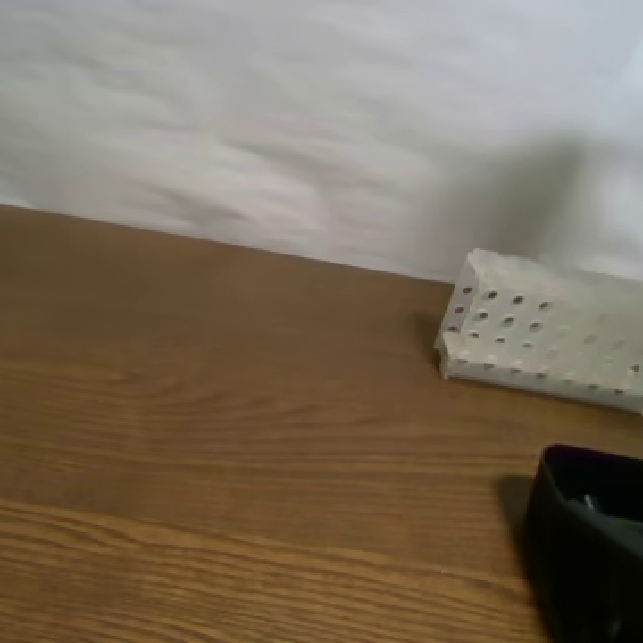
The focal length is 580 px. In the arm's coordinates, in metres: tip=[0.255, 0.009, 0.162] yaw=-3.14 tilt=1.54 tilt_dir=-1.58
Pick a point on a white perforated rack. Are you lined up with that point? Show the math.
White perforated rack: pixel (584, 336)
Going straight down, the gripper lands: below the picture
Offset right in the picture: about 0.263 m
Offset up in the picture: about 0.348 m
Picture right, in the arm's axes = (cos(yaw), sin(yaw)) = (cos(-3.14), sin(-3.14)) = (-1.000, -0.002)
Picture up, in the arm's axes = (-sin(yaw), cos(yaw)) = (0.002, -1.000)
Move = offset right * picture right + offset up * picture up = 0.263 * (-1.000, -0.002) + 0.348 * (0.002, -1.000) = (-0.262, -0.349) m
Target = tip + move = (0.255, 0.009) + (-0.262, -0.349) = (-0.007, -0.340) m
Distance to move = sqrt((-0.262)^2 + (-0.349)^2) = 0.436 m
Lined up (within 0.02 m)? 0.436 >= 0.02, so no
